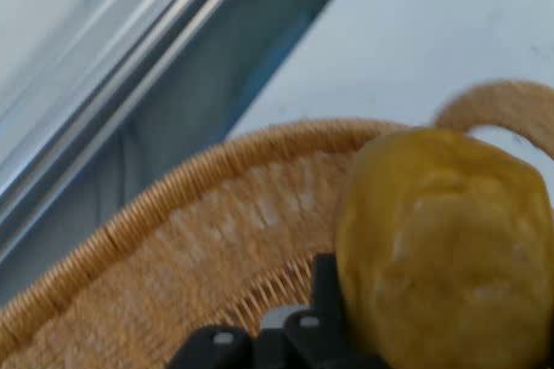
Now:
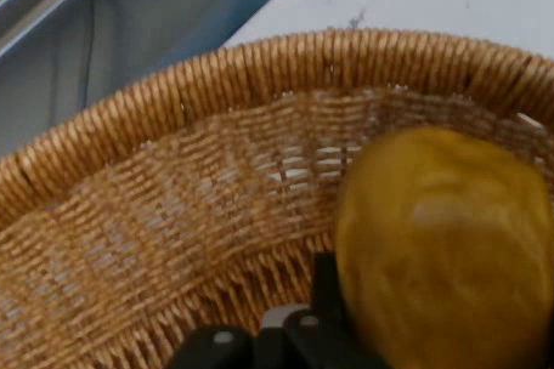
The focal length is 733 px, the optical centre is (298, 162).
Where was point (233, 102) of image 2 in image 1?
[226, 178]
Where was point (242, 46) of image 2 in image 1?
[225, 144]
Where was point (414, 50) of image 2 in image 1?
[326, 129]
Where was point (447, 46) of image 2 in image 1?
[344, 123]
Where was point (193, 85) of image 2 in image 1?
[199, 172]
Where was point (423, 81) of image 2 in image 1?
[336, 147]
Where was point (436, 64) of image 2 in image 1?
[341, 135]
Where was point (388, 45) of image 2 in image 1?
[311, 129]
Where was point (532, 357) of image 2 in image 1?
moved
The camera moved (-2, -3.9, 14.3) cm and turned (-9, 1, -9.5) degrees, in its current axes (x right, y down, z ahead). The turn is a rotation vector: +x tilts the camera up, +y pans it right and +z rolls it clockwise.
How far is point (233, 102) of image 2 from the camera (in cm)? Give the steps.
Same point in image 1: (226, 178)
Lens distortion: small
With the camera's turn undone = (226, 178) rotated by (9, -1, 9.5) degrees = (220, 49)
Parallax in y = 49 − 102 = -53 px
Pixels from centre = 49 − 162 = -113 px
Depth = (focal length × move down − pixels from centre × move ahead) / parallax = (733 × (-3.9) − (-113) × 14.3) / (-53) = (-2858.7 − (-1615.9)) / (-53) = -1242.8 / (-53) = 23.4 cm
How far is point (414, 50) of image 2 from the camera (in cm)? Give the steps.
Same point in image 1: (326, 129)
Lens distortion: small
With the camera's turn undone = (326, 129) rotated by (9, -1, 9.5) degrees = (328, 17)
Parallax in x = 328 − 414 = -86 px
Pixels from centre = 328 − 298 = 30 px
Depth = (focal length × move right − pixels from centre × move ahead) / parallax = (733 × (-2) − 30 × 14.3) / (-86) = (-1466 − 429) / (-86) = -1895 / (-86) = 22.0 cm
